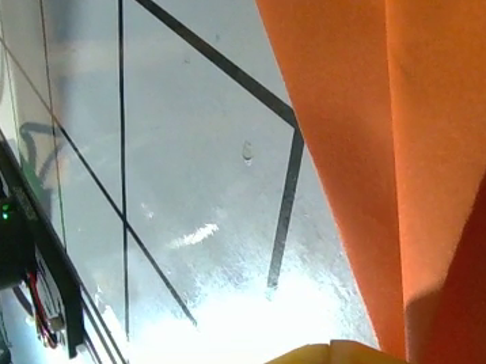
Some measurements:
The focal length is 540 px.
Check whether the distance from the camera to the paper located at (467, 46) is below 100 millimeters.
Yep
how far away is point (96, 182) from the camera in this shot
Maybe 26.0 centimeters.
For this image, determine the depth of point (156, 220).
20.4 centimeters from the camera.
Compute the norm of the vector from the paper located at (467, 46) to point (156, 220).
The distance is about 15.1 centimeters.
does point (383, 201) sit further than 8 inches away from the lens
Nope
